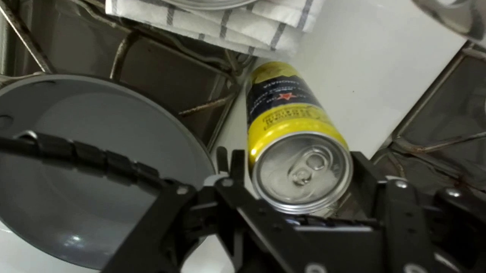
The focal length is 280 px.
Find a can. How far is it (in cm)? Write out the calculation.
Location: (299, 156)
Edges: (248, 139), (342, 136)
Apparent size = sqrt((342 - 248)**2 + (139 - 136)**2) = 94 px
Physical size ~ 5.2 cm
Depth = focal length * physical size / apparent size = 280 * 5.2 / 94 = 15.5 cm
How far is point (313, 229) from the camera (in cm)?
9.6
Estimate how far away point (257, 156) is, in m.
0.15
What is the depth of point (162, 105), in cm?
20.8
